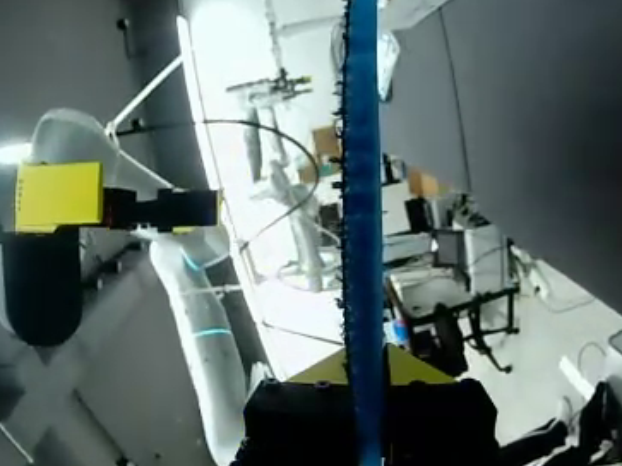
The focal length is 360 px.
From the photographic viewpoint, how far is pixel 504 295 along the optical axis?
1944 millimetres

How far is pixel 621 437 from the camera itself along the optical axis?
0.674 metres

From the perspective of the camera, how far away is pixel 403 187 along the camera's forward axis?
3287 mm

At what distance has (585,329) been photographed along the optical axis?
1285 mm

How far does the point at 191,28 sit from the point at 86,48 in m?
1.613

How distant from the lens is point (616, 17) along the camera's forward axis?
0.576 feet

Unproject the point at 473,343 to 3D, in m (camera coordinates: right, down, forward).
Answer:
(1.196, 0.853, 2.451)

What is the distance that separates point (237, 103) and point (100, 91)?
9.510ft

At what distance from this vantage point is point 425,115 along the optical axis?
763 mm

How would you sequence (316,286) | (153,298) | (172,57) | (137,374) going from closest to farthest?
(316,286) < (137,374) < (153,298) < (172,57)

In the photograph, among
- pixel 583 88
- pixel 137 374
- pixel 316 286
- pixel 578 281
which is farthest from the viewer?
pixel 137 374

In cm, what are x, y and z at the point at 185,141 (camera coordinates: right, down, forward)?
(-171.3, -119.5, 458.6)

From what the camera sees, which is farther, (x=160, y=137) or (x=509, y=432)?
(x=160, y=137)

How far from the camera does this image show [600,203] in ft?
0.892

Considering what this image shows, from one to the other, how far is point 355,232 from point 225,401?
1.910 feet

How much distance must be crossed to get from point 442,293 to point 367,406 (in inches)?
104.97

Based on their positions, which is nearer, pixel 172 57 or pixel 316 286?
pixel 316 286

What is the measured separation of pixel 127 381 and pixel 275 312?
240.1cm

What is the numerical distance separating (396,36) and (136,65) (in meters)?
4.653

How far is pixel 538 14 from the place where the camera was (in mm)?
277

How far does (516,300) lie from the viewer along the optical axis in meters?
1.989

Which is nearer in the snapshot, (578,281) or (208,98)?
(578,281)

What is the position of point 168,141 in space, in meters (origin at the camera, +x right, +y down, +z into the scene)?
(-1.962, -1.199, 4.561)
